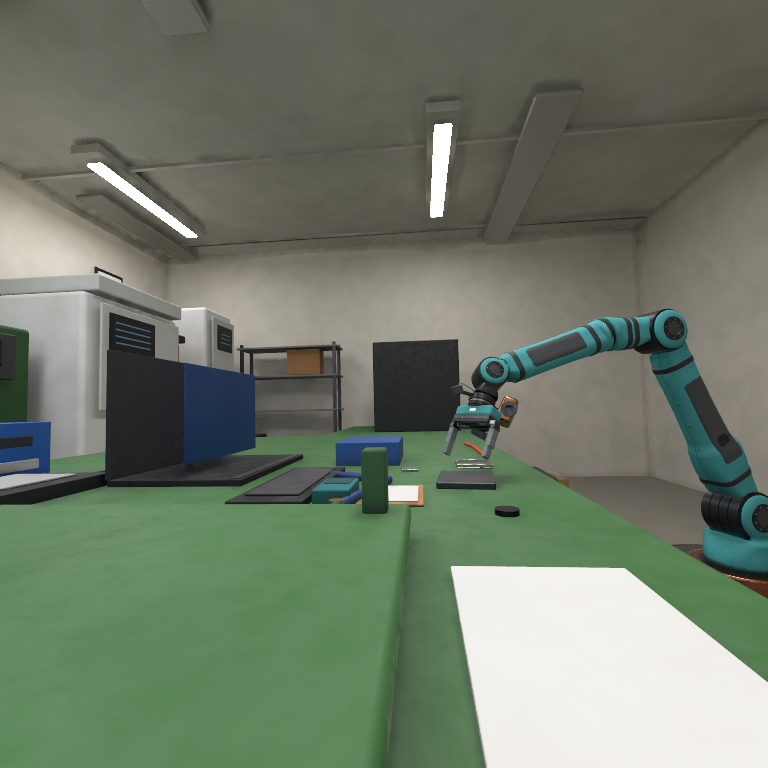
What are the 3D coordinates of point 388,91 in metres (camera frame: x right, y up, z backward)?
(0.033, 2.156, -2.949)

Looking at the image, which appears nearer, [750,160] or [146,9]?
[146,9]

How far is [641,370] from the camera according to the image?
5.279 meters

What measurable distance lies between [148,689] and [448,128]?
3.663 meters

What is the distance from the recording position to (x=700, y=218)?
4.144m

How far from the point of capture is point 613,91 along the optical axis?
300.3 cm

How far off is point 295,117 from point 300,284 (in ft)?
8.963

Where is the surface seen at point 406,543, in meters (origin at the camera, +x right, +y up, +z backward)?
(0.026, -0.183, -0.459)

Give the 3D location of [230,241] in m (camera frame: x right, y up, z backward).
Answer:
(-2.060, 1.912, -5.369)

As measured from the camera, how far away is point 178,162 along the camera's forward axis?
12.229 feet

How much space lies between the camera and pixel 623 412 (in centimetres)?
527.1

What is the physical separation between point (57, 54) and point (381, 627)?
3872 millimetres

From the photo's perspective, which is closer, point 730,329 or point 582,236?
point 730,329

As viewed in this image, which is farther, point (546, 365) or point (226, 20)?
point (226, 20)

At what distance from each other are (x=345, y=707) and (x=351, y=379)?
5.460 meters

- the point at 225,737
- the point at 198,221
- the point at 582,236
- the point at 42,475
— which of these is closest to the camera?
the point at 225,737

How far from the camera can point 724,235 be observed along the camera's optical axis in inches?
150.71

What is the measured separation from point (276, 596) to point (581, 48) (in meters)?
3.591

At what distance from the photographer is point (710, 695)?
260 millimetres

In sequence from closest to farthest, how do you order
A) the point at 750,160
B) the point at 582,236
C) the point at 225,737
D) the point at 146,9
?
the point at 225,737
the point at 146,9
the point at 750,160
the point at 582,236

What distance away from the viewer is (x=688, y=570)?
470 mm

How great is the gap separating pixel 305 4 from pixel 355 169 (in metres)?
1.617

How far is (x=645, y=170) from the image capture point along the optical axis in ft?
13.269
